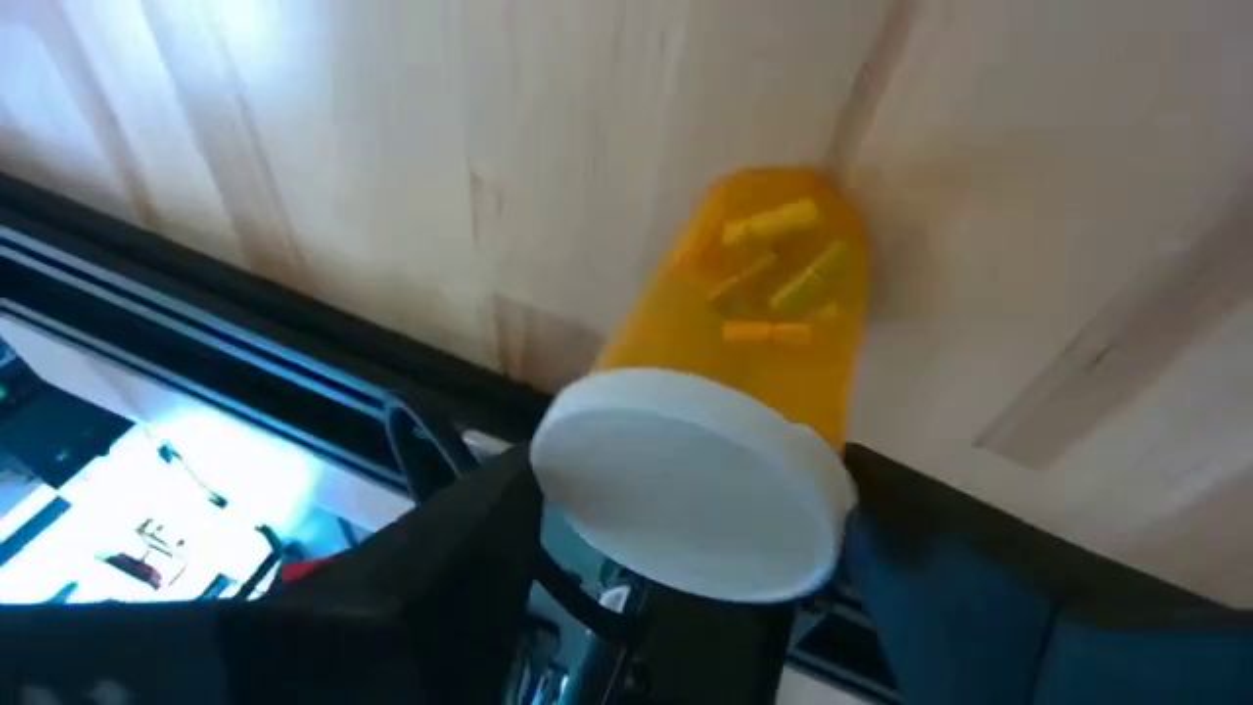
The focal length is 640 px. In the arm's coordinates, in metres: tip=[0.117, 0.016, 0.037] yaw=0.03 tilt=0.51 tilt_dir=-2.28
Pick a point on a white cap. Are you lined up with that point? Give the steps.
White cap: pixel (690, 486)
Going straight down, the gripper lands at: (761, 289)
Error right in the image ~ 0.003 m
Error up in the image ~ 0.016 m, after correcting for the viewing angle (in raw pixels, the point is below the landing spot)
Image right, in the arm's axes = (cos(yaw), sin(yaw)) = (cos(0.03), sin(0.03)) = (1.000, 0.030)
Image up, in the arm's axes = (-sin(yaw), cos(yaw)) = (-0.030, 1.000)
Move = error right * image right + error up * image up = 0.003 * (1.000, 0.030) + 0.016 * (-0.030, 1.000) = (0.003, 0.016) m
New position = tip + move = (0.117, 0.016) + (0.003, 0.016) = (0.120, 0.032) m
Distance to move = sqrt(0.003**2 + 0.016**2) = 0.016 m
Lined up (within 0.02 m)? 0.016 < 0.02, so yes
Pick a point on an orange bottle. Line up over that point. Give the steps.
Orange bottle: pixel (754, 312)
Going straight down, the gripper lands at: (761, 289)
Error right in the image ~ 0.005 m
Error up in the image ~ 0.028 m, after correcting for the viewing angle (in raw pixels, the point is below the landing spot)
Image right, in the arm's axes = (cos(yaw), sin(yaw)) = (cos(0.03), sin(0.03)) = (1.000, 0.030)
Image up, in the arm's axes = (-sin(yaw), cos(yaw)) = (-0.030, 1.000)
Move = error right * image right + error up * image up = 0.005 * (1.000, 0.030) + 0.028 * (-0.030, 1.000) = (0.004, 0.028) m
New position = tip + move = (0.117, 0.016) + (0.004, 0.028) = (0.121, 0.044) m
Distance to move = sqrt(0.004**2 + 0.028**2) = 0.028 m
Lined up already (within 0.02 m)? 0.028 >= 0.02, so no
